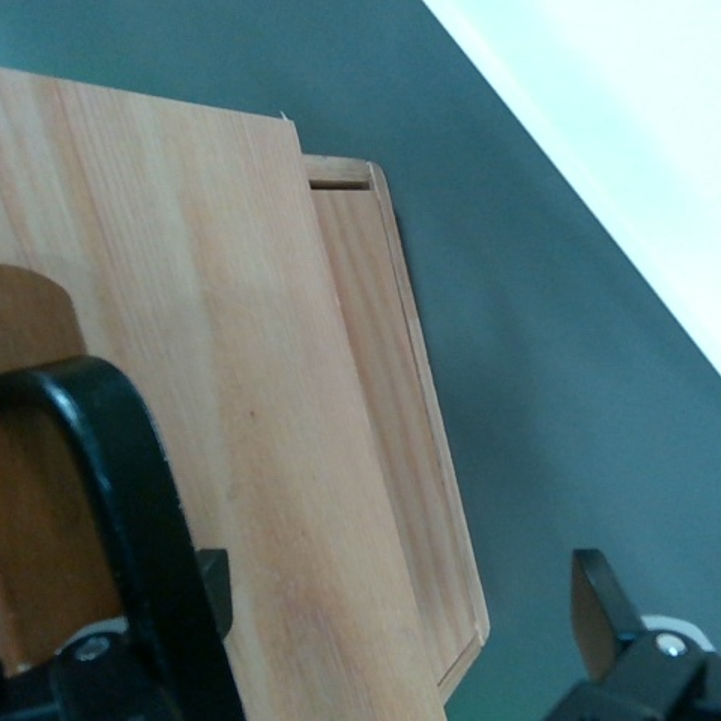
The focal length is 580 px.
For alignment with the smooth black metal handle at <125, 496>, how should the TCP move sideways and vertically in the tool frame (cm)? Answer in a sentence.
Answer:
Jog 4.5 cm to the left and 3.5 cm up.
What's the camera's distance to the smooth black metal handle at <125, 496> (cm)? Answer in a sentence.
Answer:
The depth is 10.3 cm.
